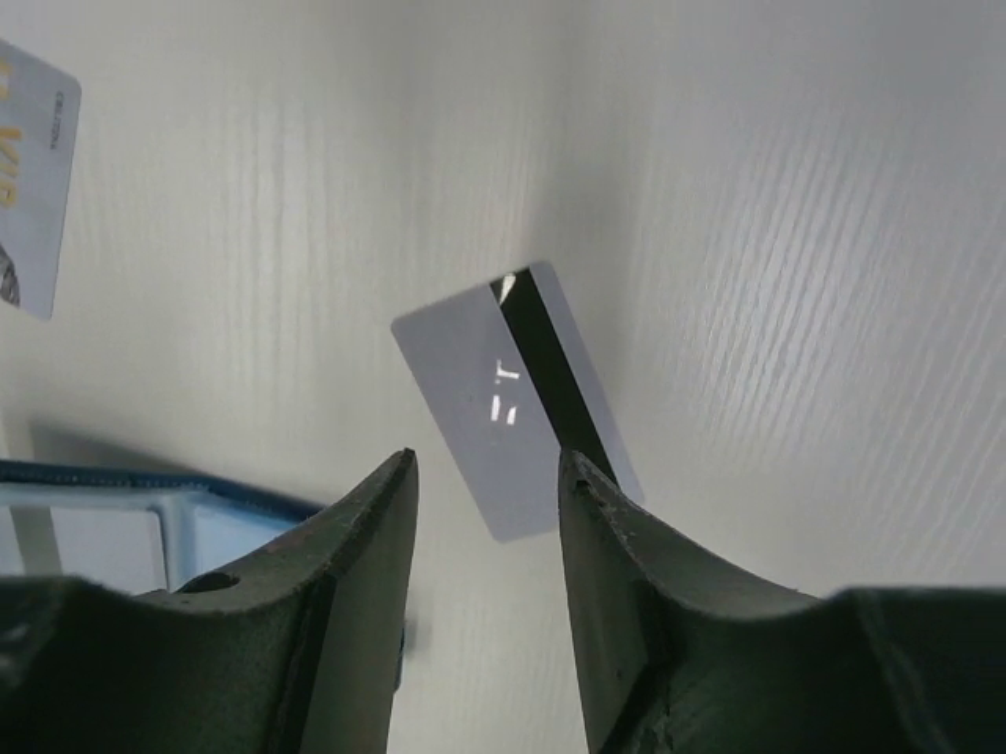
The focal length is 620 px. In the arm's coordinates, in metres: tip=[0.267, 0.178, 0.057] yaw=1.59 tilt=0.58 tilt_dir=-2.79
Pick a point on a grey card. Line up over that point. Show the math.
Grey card: at (40, 98)
Spot straight below the gripper: (520, 400)
Gap right in the picture ≈ -0.150 m
Gap up in the picture ≈ 0.088 m
Picture right, in the arm's axes = (cos(yaw), sin(yaw)) = (cos(1.59), sin(1.59)) = (-0.019, 1.000)
Picture up, in the arm's axes = (-sin(yaw), cos(yaw)) = (-1.000, -0.019)
Move = gap right × picture right + gap up × picture up = -0.150 × (-0.019, 1.000) + 0.088 × (-1.000, -0.019) = (-0.085, -0.152) m
New position = tip + move = (0.267, 0.178) + (-0.085, -0.152) = (0.182, 0.026) m
Length of the move = √((-0.085)² + (-0.152)²) = 0.174 m
Lined up before the move (within 0.02 m)? 0.174 ≥ 0.02, so no
